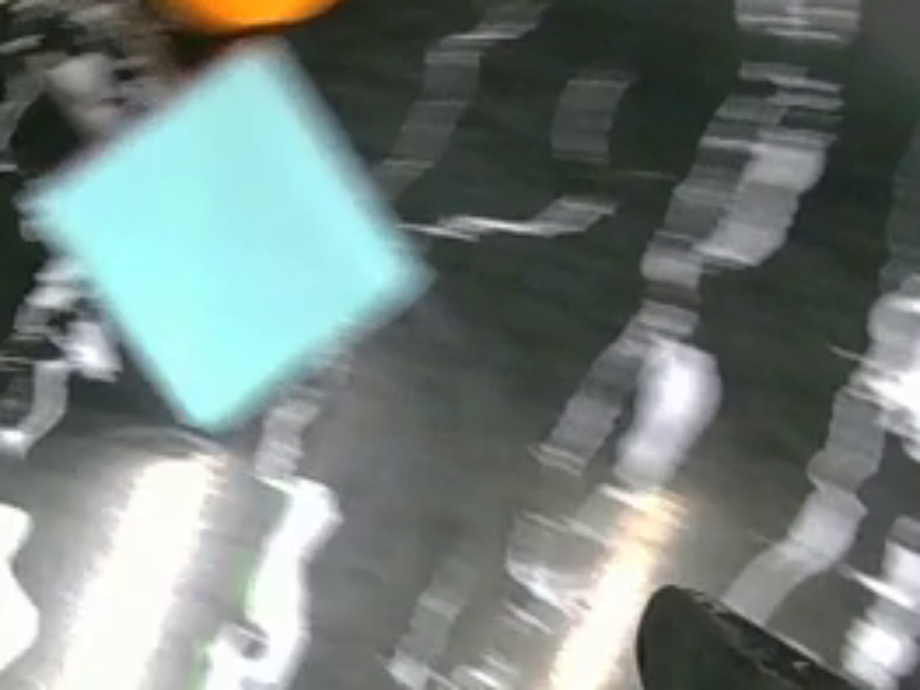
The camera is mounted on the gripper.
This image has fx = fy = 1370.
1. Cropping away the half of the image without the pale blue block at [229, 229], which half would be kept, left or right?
left
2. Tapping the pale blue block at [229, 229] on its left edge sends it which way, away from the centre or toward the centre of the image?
toward the centre
